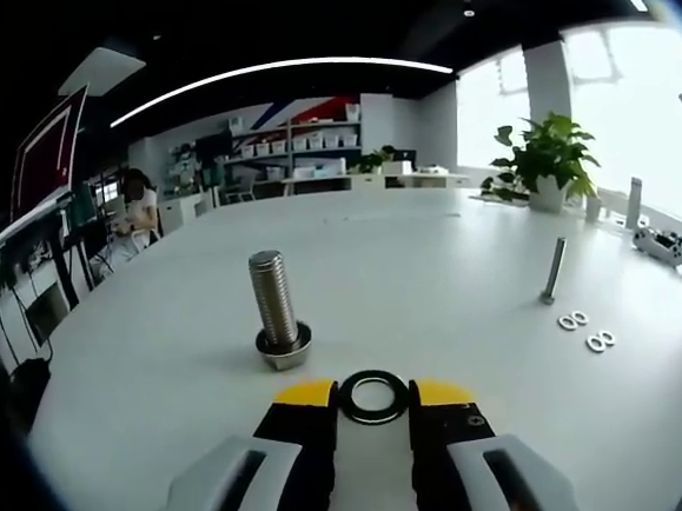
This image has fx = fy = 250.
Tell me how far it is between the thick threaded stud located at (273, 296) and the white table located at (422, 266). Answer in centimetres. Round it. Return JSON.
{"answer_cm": 19}
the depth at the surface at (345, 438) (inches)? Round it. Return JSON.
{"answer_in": 4}
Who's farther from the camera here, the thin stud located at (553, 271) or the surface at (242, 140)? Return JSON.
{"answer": "surface at (242, 140)"}
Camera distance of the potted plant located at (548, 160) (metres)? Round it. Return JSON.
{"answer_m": 0.51}
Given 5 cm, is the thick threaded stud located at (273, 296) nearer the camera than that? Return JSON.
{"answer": false}
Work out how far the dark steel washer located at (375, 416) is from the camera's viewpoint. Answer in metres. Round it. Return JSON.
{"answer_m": 0.10}
